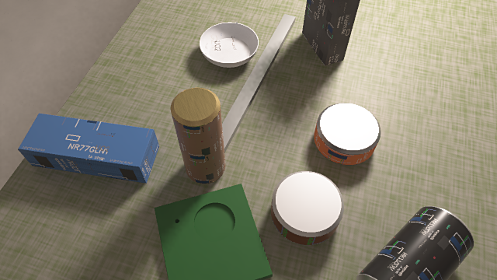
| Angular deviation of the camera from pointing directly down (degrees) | 34 |
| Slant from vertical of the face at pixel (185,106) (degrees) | 90 |
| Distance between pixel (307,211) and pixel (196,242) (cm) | 13.5 |
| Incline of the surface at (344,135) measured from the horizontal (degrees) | 0 |
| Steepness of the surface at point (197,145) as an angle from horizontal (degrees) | 90 |
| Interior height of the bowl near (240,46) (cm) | 2.1 |
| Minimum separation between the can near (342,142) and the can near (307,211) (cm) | 4.1 |
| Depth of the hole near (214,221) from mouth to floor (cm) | 0.4 |
